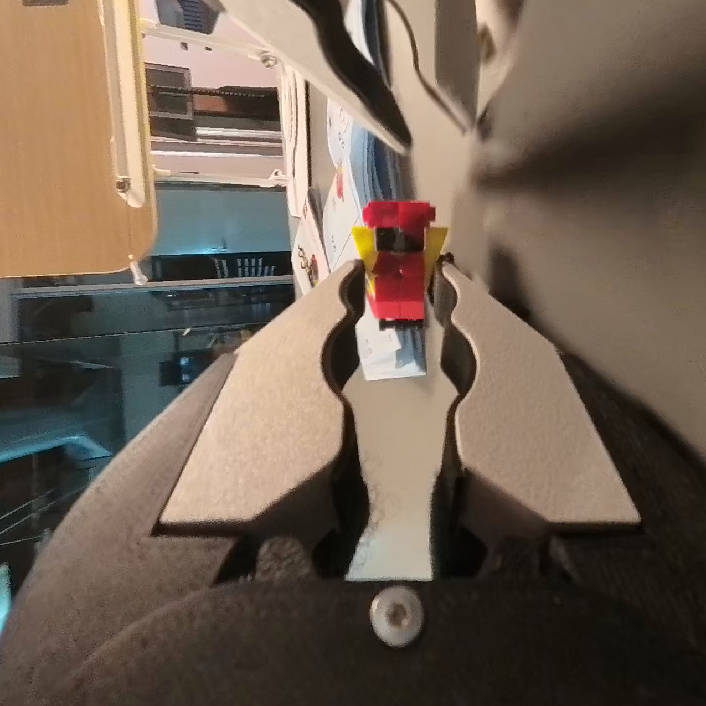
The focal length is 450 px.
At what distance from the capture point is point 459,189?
148 millimetres

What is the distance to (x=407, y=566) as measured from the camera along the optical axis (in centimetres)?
24.6

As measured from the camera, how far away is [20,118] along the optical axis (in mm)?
441

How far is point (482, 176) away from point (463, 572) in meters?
0.14

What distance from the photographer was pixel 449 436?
0.08m

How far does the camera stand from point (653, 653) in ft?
0.15

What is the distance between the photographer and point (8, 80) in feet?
1.43

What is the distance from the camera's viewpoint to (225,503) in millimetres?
71

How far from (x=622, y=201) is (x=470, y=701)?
86mm

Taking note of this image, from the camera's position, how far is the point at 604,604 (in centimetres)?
5.1

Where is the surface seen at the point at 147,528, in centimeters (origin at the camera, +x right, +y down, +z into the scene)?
(-2.8, 2.4, 6.9)

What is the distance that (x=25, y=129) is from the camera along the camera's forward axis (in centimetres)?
44.2

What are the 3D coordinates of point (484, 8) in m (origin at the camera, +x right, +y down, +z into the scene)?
(0.040, -0.104, 0.120)

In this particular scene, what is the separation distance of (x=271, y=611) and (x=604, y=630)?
0.04 m

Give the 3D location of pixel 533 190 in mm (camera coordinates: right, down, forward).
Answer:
(49, -43, 109)
